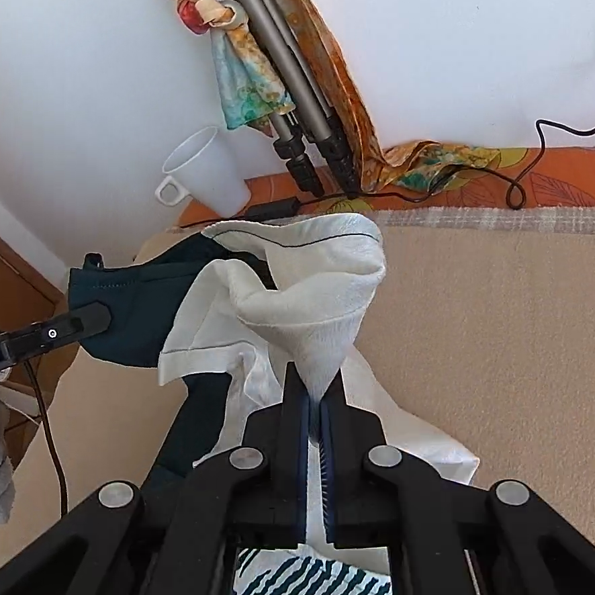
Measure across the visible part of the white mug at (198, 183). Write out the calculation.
True size: about 10.0 cm
Endpoints: (164, 204), (236, 161)
Size in pixels = sqrt((236 - 164)^2 + (204 - 161)^2) = 84 px
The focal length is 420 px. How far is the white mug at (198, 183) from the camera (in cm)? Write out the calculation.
Depth = focal length * true size / size in pixels = 420 * 10.0 / 84 = 50.0 cm
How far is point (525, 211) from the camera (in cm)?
29.0
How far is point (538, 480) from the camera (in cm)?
17.2
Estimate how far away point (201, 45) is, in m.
0.389
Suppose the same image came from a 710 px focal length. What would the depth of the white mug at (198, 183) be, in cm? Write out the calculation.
Depth = focal length * true size / size in pixels = 710 * 10.0 / 84 = 84.5 cm
